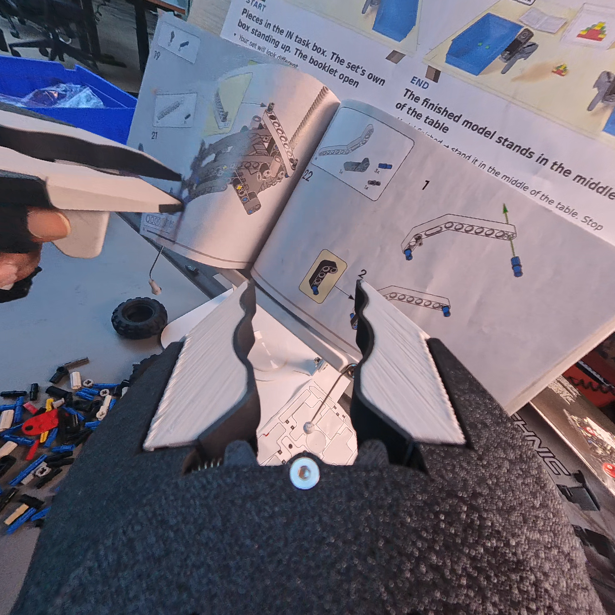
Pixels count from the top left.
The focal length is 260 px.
Looking at the surface at column 159, row 177 and the surface at column 247, row 418, the one further back is the surface at column 159, row 177.
Looking at the surface at column 301, row 28 and the surface at column 178, row 89, the one further back is the surface at column 178, row 89.
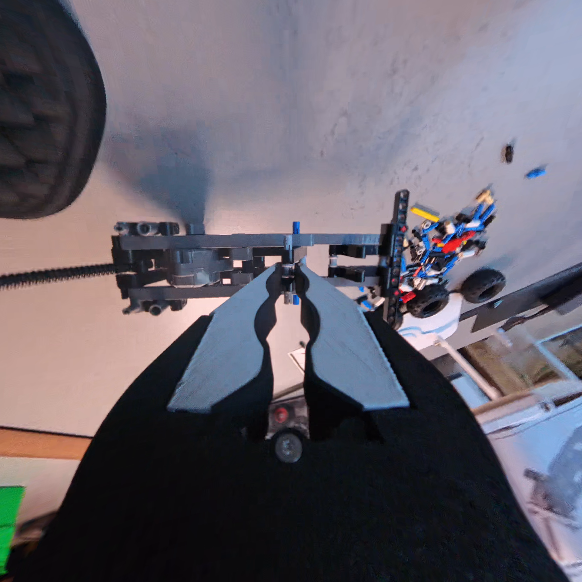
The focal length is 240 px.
Looking at the surface at column 426, row 102 and the surface at column 449, row 244, the one further back is the surface at column 449, row 244.
Looking at the surface at column 441, row 200 and the surface at column 48, row 246, the one further back is the surface at column 441, row 200.
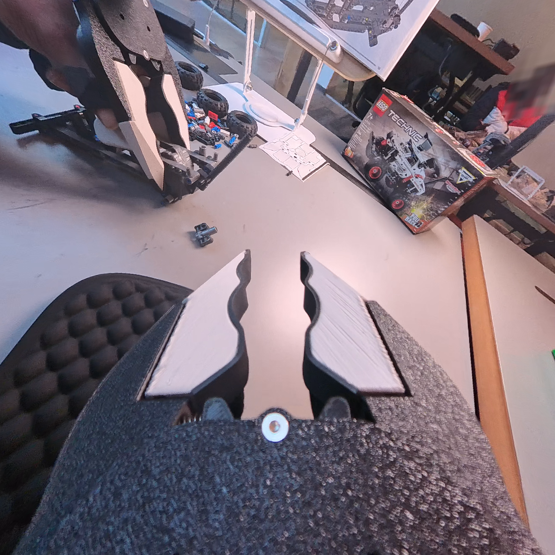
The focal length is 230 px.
Looking at the surface at column 121, row 114 and the surface at column 69, row 407, the one further back is the surface at column 121, row 114.
Looking at the surface at column 40, row 61 and the surface at column 495, row 162, the one further back is the surface at column 495, row 162.
